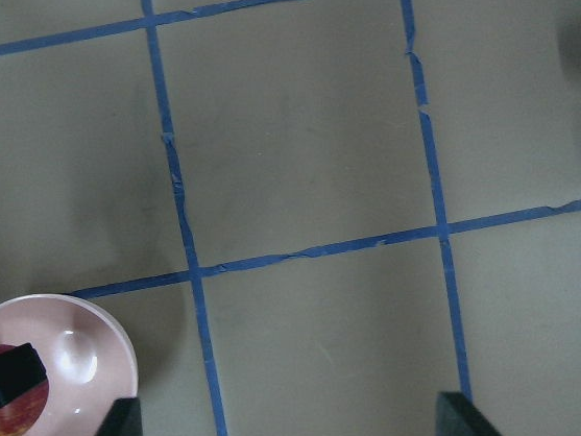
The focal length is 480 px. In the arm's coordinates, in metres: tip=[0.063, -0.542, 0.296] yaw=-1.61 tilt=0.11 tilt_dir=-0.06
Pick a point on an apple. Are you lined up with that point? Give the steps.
Apple: pixel (11, 419)
Spot straight below the gripper: (263, 298)
Error right in the image ≈ -0.170 m
Error up in the image ≈ -0.062 m
Image right, in the arm's axes = (cos(yaw), sin(yaw)) = (cos(-1.61), sin(-1.61)) = (-0.039, -0.999)
Image up, in the arm's axes = (-sin(yaw), cos(yaw)) = (0.999, -0.039)
Move = error right * image right + error up * image up = -0.170 * (-0.039, -0.999) + (-0.062) * (0.999, -0.039) = (-0.055, 0.172) m
Goal = tip + move = (0.063, -0.542) + (-0.055, 0.172) = (0.008, -0.370) m
Distance to move = sqrt((-0.055)^2 + 0.172^2) = 0.181 m
Lined up (within 0.02 m)? 0.181 >= 0.02, so no
